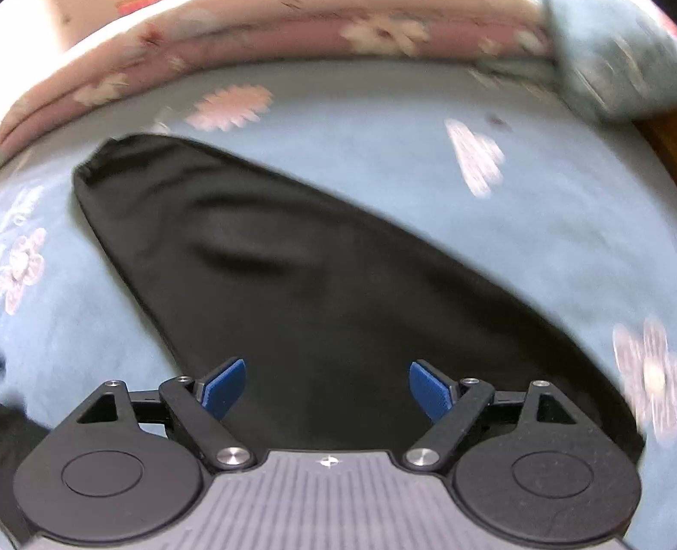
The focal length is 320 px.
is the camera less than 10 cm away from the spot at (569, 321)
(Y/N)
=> N
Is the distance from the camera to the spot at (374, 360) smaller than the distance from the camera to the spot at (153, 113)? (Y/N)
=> Y
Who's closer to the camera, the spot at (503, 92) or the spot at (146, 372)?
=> the spot at (146, 372)
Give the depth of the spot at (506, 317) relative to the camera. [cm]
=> about 25.0 cm
